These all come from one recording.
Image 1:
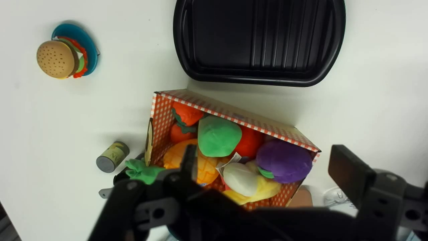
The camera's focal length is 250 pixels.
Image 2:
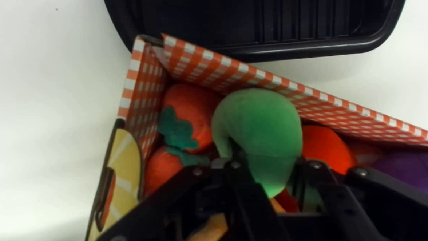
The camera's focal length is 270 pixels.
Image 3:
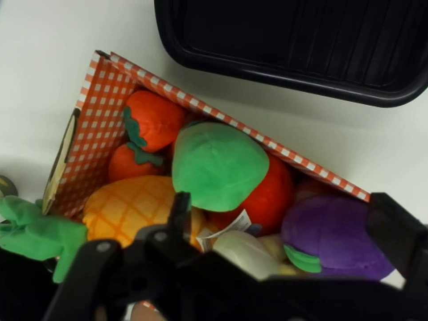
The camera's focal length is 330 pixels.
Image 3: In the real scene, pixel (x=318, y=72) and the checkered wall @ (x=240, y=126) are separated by 4.9 in, point to point.
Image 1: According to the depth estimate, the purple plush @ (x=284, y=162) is 14.2 in from the camera.
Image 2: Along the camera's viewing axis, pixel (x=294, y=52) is 9.0 in out.
